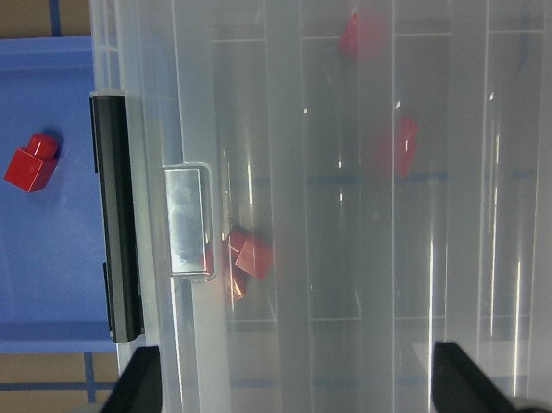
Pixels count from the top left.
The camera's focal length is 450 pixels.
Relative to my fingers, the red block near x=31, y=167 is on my left.
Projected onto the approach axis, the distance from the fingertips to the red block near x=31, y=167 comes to 12.0in.
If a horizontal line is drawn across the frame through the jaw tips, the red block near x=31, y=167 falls above it.
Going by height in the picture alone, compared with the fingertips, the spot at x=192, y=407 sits lower.
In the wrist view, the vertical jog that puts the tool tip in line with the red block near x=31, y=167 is 2.0in up.
